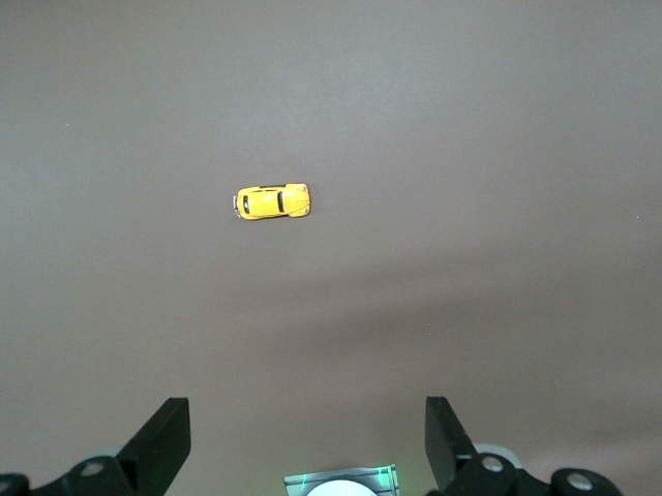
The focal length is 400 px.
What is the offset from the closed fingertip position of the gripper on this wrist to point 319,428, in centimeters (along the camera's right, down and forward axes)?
(-1.5, 23.2, 50.3)

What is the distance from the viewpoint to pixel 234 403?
0.664 metres

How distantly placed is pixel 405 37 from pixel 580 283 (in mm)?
440

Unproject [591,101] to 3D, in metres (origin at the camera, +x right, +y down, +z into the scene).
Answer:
(0.354, -0.208, 0.547)

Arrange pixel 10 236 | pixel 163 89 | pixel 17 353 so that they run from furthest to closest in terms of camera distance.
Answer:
pixel 17 353
pixel 10 236
pixel 163 89

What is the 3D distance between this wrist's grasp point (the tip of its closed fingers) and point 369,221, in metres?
0.447

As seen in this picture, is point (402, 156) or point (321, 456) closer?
point (402, 156)

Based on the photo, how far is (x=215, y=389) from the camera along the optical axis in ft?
2.166

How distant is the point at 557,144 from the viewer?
1.837 ft

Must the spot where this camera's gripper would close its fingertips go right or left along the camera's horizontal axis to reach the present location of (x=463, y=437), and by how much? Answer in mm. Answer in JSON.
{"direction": "right", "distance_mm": 49}

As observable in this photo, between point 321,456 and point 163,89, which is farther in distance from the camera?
point 321,456

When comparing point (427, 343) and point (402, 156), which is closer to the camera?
point (402, 156)

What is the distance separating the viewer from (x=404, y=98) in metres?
0.556

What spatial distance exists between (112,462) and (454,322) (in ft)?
1.874

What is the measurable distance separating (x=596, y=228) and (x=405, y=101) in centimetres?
33.4

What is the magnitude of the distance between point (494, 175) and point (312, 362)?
1.301 ft

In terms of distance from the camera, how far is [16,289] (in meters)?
0.639

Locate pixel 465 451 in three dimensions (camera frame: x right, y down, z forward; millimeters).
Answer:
(38, 57, 113)

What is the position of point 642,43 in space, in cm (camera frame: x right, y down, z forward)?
(41.0, -27.7, 53.0)

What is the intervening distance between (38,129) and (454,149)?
0.607 meters

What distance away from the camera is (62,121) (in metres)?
0.581

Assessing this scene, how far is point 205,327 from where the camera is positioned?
2.096 feet

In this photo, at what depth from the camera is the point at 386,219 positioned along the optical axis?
59.2 cm

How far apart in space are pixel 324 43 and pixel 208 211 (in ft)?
0.950

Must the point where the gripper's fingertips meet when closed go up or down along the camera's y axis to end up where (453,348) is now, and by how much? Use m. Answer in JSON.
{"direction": "down", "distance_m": 0.089}

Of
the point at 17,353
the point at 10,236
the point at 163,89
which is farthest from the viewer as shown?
the point at 17,353

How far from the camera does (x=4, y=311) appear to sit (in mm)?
647
